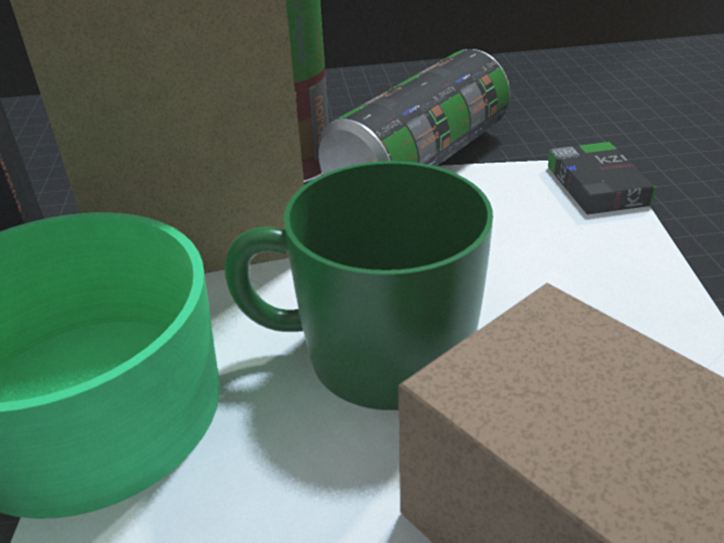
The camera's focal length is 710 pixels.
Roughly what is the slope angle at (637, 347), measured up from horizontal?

around 0°

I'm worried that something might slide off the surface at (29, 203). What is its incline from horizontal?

around 90°

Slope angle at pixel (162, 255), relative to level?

around 87°

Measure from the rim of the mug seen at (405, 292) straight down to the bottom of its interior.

around 6.8 cm

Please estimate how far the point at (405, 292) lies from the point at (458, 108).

around 20.4 cm

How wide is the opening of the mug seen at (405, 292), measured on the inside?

around 7.5 cm

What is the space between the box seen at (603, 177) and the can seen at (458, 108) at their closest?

around 4.3 cm

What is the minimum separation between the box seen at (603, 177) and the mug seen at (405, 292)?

around 11.4 cm

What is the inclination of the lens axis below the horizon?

around 37°

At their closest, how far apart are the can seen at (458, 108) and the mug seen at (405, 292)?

around 6.5 cm

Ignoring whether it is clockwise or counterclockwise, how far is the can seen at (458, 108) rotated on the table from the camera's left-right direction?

around 51°

